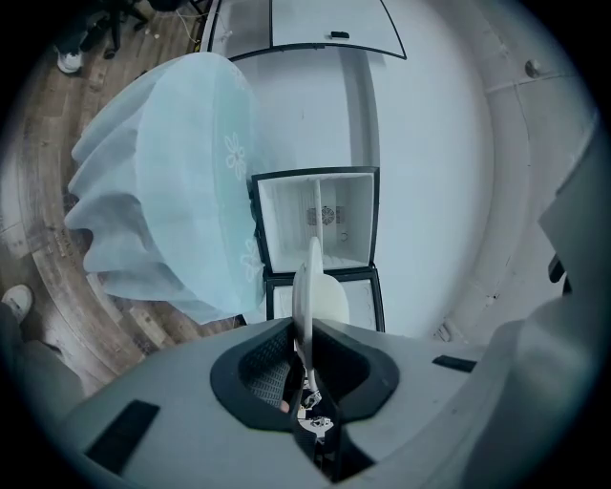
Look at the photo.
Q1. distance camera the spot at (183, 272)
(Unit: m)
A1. I'd estimate 0.194 metres.

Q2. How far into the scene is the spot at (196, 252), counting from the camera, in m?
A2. Around 0.229 metres.

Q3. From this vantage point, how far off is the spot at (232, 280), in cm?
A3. 34.8 centimetres.

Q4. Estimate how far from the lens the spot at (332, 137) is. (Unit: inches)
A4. 34.5 inches.

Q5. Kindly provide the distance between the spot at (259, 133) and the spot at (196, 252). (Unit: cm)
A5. The distance is about 67.0 centimetres.

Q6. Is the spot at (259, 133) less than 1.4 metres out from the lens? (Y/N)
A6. Y

